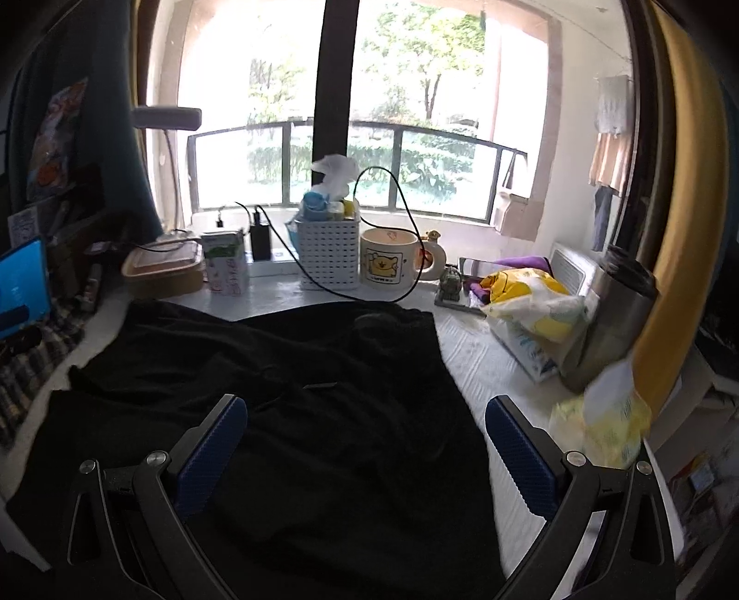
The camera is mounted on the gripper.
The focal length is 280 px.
For a 20 centimeters opening, is the white perforated plastic basket at (327, 244) narrow enough?
Answer:
Yes.
